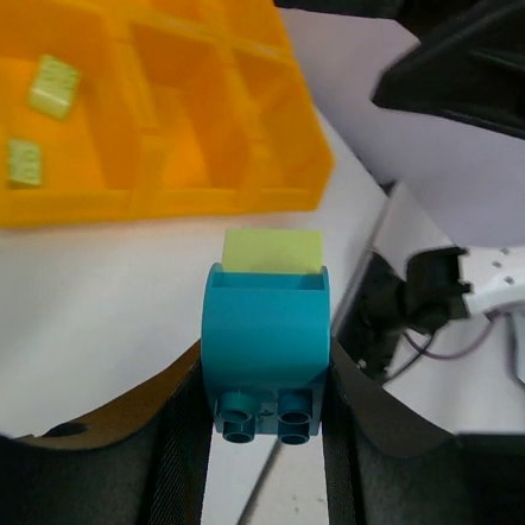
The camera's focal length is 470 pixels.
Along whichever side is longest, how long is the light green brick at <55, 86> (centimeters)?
5.0 centimetres
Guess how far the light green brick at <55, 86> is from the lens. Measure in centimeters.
40.5 centimetres
